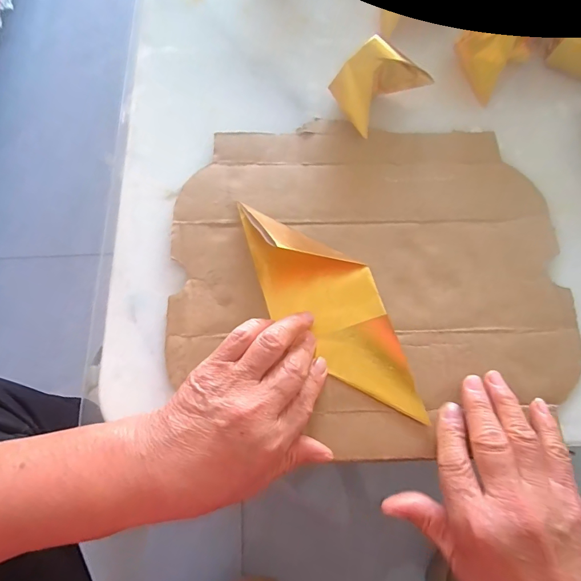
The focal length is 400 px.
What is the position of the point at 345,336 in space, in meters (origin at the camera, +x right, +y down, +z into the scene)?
(0.043, 0.035, 0.306)

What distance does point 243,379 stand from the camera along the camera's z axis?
243 mm

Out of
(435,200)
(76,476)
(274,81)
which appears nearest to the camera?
(76,476)

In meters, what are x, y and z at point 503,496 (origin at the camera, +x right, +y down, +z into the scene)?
(0.123, 0.119, 0.229)

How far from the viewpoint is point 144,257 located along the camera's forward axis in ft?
1.072

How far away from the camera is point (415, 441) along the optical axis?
0.924ft

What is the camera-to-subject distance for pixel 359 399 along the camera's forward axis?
0.289 m

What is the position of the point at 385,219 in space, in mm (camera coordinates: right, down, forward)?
(81, -60, 336)

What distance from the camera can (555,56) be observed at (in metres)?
0.379

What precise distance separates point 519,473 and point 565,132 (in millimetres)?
310

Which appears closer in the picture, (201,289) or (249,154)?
(201,289)

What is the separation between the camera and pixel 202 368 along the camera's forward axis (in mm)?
251

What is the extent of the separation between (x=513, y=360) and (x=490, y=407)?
0.053m

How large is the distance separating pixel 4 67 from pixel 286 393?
1.125m

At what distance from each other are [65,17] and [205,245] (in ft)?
4.195

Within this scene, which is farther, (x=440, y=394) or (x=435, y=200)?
(x=435, y=200)

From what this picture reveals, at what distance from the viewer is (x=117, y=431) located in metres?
0.232

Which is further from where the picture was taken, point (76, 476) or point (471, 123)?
point (471, 123)

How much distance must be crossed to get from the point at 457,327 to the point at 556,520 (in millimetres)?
133

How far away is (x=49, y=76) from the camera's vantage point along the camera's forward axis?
1.015 m

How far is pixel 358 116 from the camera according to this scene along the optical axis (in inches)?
13.85

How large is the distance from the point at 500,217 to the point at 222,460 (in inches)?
11.59

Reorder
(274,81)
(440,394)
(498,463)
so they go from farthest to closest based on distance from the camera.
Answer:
1. (274,81)
2. (440,394)
3. (498,463)
